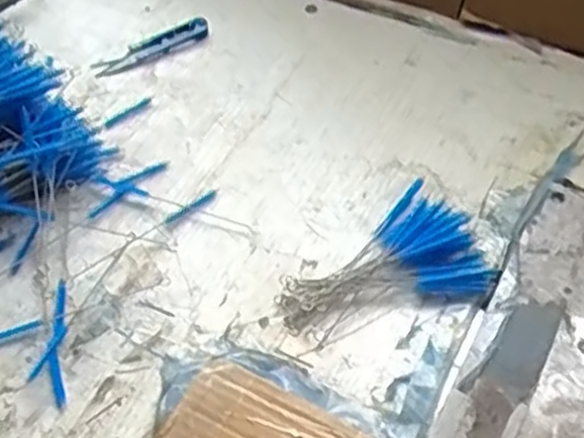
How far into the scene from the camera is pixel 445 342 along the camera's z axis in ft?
1.520

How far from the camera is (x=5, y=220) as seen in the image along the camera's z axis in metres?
0.506

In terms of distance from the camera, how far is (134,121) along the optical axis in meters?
0.588

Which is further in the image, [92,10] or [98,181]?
[92,10]

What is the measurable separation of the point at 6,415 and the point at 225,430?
13.2 cm

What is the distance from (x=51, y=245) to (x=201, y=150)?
137mm

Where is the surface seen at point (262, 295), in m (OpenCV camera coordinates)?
(-0.019, 0.049, 0.482)

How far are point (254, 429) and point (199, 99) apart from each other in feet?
0.953

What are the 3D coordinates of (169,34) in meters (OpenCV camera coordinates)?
(-0.106, -0.159, 0.651)

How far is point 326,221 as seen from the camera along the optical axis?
0.524 metres

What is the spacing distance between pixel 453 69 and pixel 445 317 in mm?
242

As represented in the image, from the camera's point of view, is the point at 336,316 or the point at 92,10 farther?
the point at 92,10

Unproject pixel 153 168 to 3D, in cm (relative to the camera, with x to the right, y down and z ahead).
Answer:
(-10.3, -3.8, 55.3)

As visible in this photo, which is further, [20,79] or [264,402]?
[20,79]

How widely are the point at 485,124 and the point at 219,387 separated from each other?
0.295 meters

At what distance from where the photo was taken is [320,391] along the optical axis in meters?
0.441

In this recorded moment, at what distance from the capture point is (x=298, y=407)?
1.413 ft

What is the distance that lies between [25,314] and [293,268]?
0.582 feet

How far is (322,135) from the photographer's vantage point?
579 millimetres

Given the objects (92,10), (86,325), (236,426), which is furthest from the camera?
(92,10)

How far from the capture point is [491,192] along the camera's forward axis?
1.769ft

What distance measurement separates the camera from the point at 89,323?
18.52 inches

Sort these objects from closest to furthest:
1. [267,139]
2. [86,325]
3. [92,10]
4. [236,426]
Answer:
[236,426]
[86,325]
[267,139]
[92,10]
